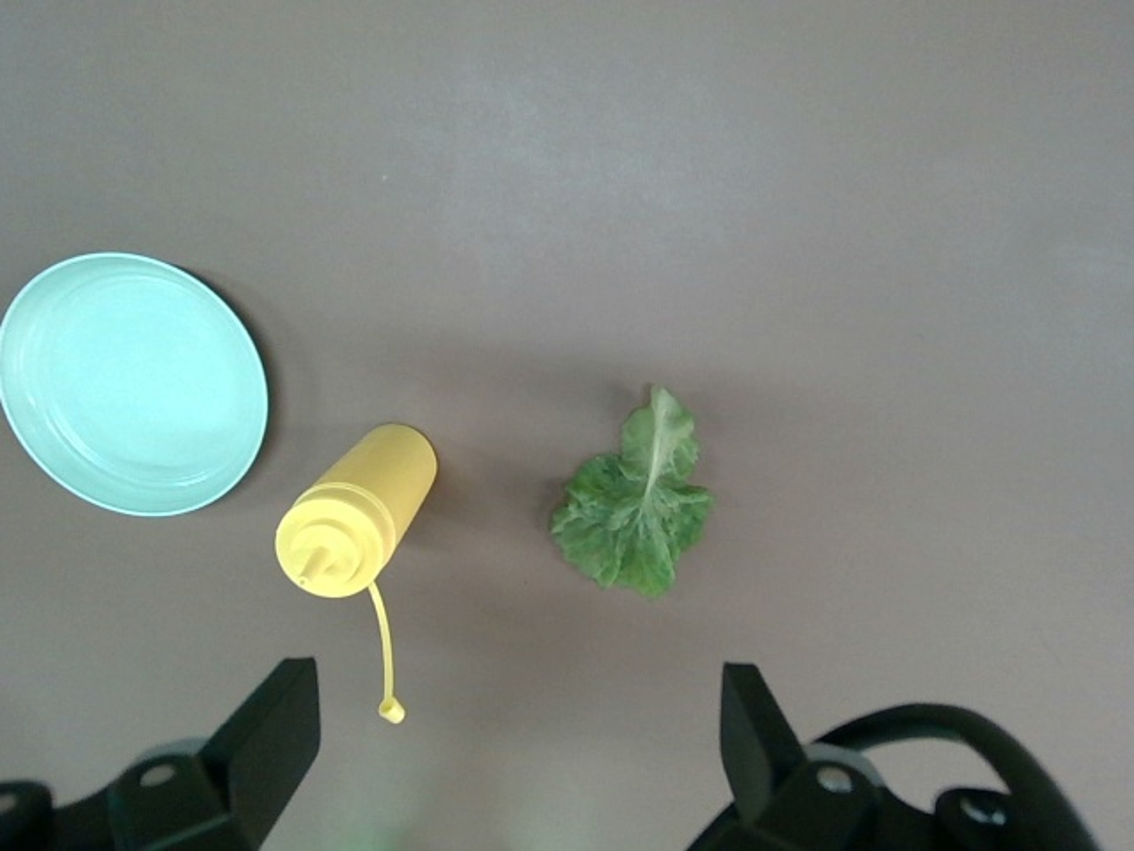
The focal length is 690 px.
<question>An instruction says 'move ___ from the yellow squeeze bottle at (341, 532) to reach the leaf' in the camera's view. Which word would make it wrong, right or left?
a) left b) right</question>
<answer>a)</answer>
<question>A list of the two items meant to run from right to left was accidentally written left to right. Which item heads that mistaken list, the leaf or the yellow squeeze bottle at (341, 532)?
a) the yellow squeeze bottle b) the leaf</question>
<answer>a)</answer>
